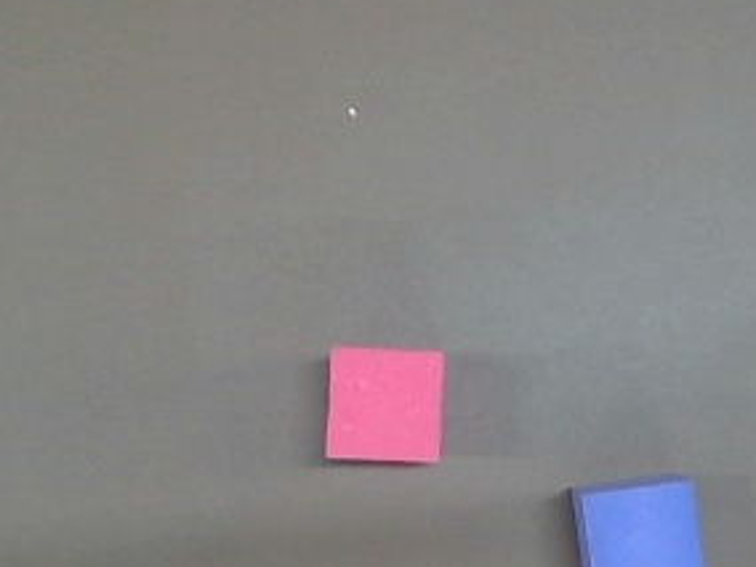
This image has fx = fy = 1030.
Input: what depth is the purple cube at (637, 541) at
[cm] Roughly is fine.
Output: 54 cm.
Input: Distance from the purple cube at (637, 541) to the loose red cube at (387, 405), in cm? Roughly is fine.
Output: 15 cm.
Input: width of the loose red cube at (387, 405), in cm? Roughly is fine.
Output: 6 cm.
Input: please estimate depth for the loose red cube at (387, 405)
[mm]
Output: 543 mm.
